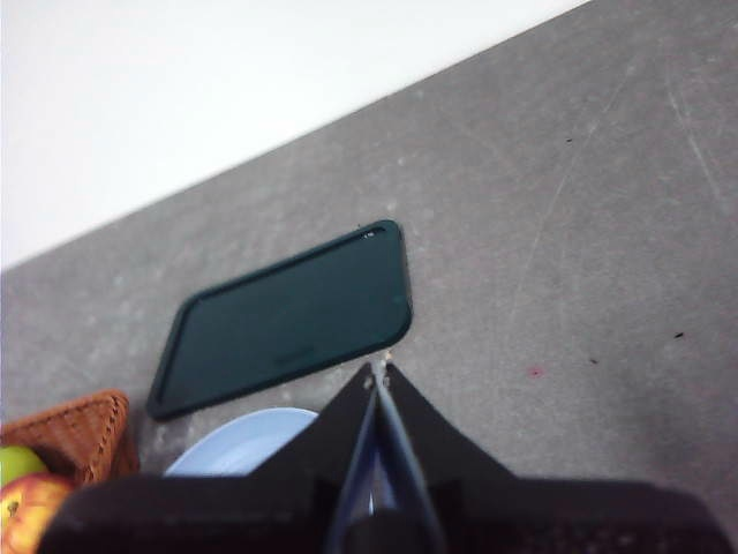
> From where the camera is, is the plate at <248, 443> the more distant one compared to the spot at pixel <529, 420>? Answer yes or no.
yes
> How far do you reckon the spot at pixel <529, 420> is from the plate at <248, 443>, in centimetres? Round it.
roughly 21 cm
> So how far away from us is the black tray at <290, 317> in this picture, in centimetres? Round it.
roughly 49 cm
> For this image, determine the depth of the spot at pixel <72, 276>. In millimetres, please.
roughly 786 mm
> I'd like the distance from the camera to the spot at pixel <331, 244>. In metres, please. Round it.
roughly 0.54 m
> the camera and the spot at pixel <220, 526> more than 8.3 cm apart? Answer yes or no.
no
